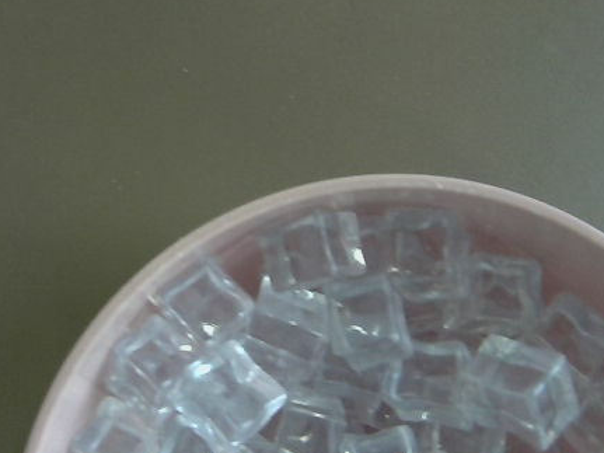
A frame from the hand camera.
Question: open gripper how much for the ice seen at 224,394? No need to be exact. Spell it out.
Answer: three centimetres

